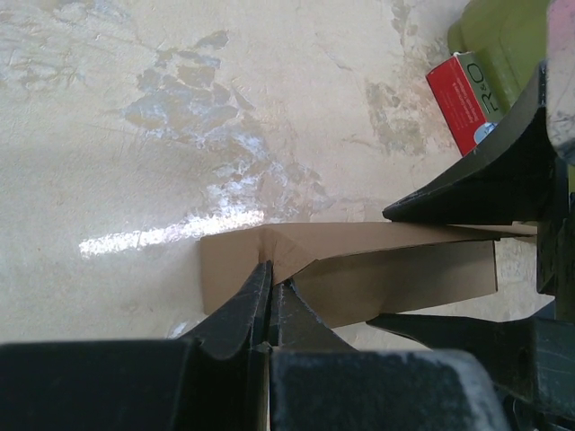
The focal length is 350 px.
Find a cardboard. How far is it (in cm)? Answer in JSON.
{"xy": [356, 271], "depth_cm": 18.0}
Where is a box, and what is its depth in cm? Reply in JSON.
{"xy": [465, 99], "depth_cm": 38.9}
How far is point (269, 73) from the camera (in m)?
0.299
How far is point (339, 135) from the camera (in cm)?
32.4
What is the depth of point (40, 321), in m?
0.186
